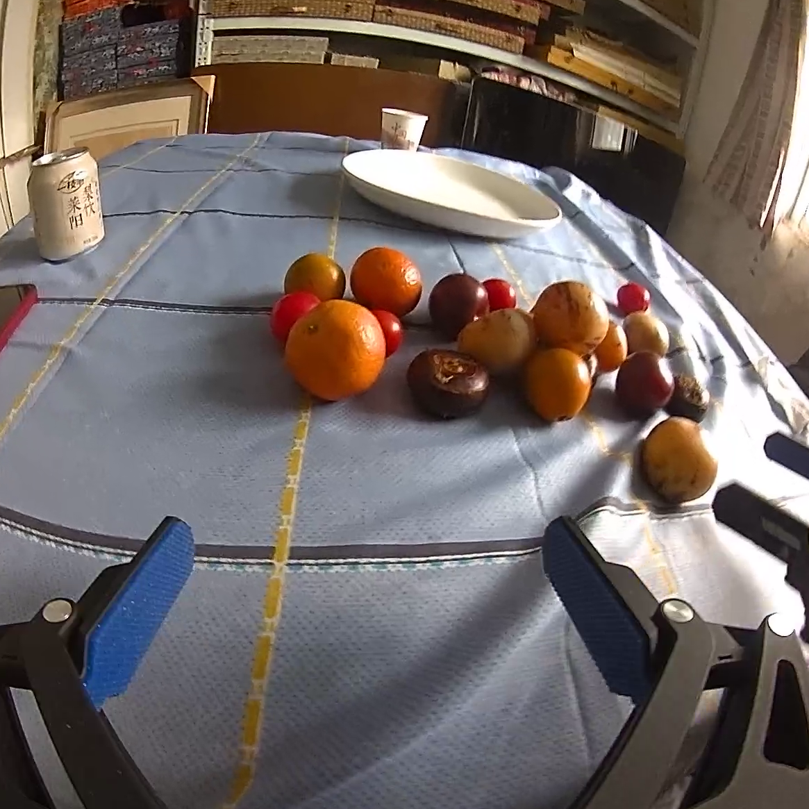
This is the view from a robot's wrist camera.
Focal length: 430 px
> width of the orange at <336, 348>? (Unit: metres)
Roughly 0.046 m.
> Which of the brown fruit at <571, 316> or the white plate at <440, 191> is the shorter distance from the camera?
Going with the brown fruit.
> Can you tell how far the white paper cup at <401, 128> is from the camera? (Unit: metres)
That's 0.555 m.
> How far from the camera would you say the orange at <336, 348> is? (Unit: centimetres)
It's about 18.5 cm away.
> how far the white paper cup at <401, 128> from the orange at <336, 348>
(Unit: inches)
Straight line: 21.5 in.
